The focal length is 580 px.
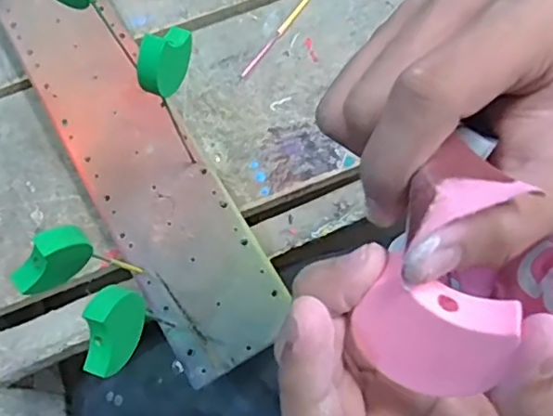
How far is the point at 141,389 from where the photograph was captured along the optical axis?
1.577ft

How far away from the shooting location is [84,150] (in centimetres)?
44.3

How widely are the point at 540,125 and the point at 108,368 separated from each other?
22.1 cm

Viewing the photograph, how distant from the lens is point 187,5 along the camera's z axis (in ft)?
1.68

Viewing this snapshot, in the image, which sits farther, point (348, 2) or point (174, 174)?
point (348, 2)

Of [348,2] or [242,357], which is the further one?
[348,2]

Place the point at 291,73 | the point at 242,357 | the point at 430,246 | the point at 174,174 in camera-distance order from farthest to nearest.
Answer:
1. the point at 291,73
2. the point at 174,174
3. the point at 242,357
4. the point at 430,246

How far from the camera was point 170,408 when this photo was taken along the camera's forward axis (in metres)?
0.47

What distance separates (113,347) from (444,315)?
0.619 feet

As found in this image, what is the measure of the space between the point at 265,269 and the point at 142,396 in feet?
0.54

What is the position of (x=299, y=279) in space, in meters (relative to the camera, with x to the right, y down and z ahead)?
(0.006, 0.019, 0.156)

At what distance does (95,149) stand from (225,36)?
153mm

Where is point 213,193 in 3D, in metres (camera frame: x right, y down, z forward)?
(-0.046, -0.011, 0.429)

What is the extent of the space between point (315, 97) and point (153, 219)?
0.542 feet

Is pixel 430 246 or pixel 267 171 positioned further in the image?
pixel 267 171

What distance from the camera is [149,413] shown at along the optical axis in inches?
18.73

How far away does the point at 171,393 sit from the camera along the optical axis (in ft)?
1.55

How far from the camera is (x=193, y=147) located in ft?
1.44

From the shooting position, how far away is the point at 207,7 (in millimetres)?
506

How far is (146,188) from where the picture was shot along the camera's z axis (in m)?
0.43

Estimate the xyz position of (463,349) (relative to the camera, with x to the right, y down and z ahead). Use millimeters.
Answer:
(48, 36, 149)

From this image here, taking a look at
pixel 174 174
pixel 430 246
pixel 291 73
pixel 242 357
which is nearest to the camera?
pixel 430 246

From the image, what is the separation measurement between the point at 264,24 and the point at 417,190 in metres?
0.39
